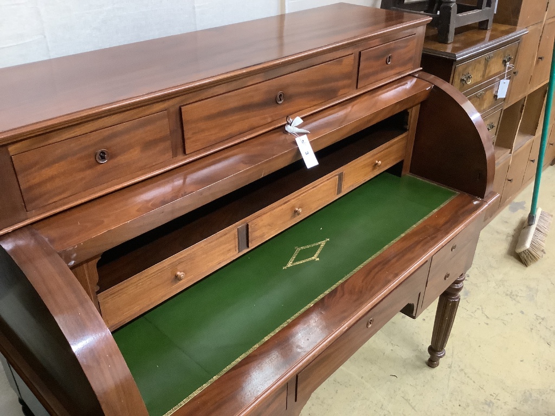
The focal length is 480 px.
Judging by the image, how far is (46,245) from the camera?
2.54ft

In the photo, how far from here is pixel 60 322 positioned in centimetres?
72

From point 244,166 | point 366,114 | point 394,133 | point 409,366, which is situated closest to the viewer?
point 244,166

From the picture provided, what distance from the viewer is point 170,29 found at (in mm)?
1438

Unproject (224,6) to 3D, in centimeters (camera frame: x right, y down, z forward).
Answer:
(-17, -66, 155)

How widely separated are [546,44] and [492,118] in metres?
0.59

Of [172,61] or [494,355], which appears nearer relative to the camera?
[172,61]

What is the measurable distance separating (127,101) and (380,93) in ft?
2.71

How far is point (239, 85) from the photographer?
103cm

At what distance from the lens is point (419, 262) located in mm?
1266

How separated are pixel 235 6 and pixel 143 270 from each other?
1.00 meters

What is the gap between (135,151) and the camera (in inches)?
35.5

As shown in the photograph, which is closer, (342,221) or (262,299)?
(262,299)

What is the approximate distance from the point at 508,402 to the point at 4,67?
6.61ft

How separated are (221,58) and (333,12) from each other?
654 millimetres

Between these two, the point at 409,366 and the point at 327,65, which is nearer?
the point at 327,65

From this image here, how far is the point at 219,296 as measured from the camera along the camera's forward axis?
1.18 m

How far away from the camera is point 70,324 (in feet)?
2.36

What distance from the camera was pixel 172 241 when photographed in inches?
43.8

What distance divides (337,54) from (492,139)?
1504mm

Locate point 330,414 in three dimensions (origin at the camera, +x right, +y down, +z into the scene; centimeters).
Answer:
(20, 78, 180)

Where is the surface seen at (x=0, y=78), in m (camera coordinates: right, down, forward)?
(-0.58, -0.27, 1.00)

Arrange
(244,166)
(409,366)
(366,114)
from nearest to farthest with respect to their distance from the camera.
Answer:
1. (244,166)
2. (366,114)
3. (409,366)
